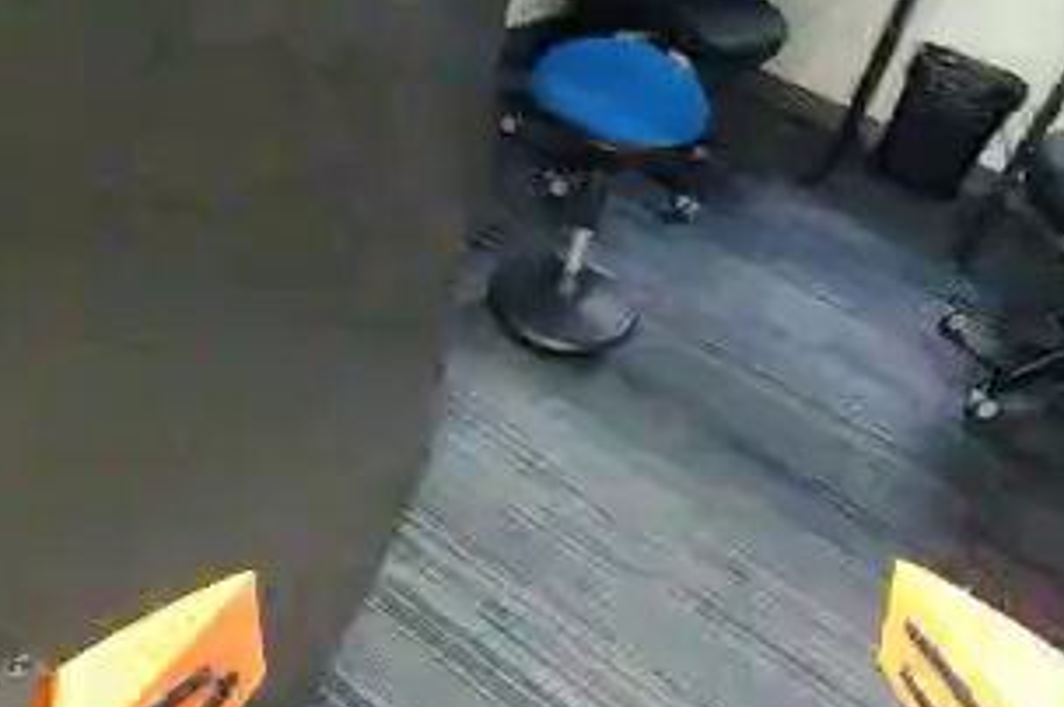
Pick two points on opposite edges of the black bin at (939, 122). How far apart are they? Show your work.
Actual span ≈ 31.0 cm
Edge pixels: (896, 104), (986, 143)
Span in pixels = √((986 - 896)² + (143 - 104)²) = 98 px
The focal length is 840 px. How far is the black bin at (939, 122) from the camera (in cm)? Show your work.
Distance = focal length × actual span / span in pixels = 840 × 31.0 / 98 = 265.7 cm
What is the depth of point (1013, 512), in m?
1.676
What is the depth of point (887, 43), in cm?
278.6
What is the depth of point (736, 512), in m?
1.522
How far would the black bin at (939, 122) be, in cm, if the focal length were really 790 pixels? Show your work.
Distance = focal length × actual span / span in pixels = 790 × 31.0 / 98 = 249.9 cm
